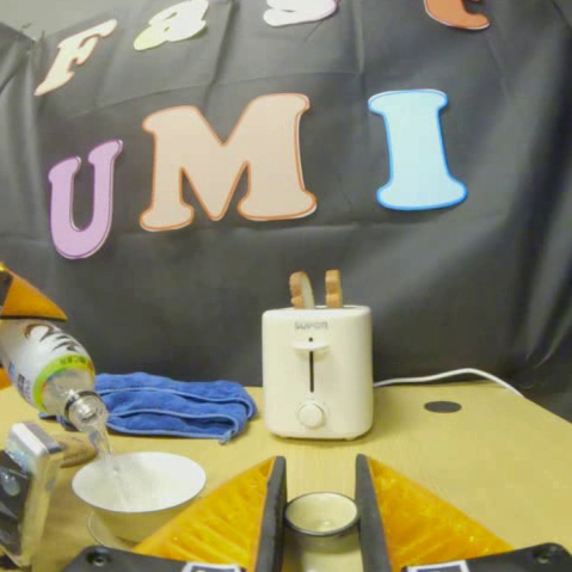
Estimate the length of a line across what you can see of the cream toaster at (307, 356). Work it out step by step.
True size ≈ 13.8 cm
Opposite edges: (260, 358), (371, 354)
Apparent size = √((371 − 260)² + (358 − 354)²) = 111 px
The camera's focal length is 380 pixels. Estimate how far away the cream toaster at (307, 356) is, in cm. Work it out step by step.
Distance = focal length × true size / apparent size = 380 × 13.8 / 111 = 47.2 cm
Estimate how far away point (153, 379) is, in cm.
56.4
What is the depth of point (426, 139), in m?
0.736
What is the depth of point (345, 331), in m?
0.449
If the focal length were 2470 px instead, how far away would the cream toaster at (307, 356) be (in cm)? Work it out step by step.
Distance = focal length × true size / apparent size = 2470 × 13.8 / 111 = 307.1 cm
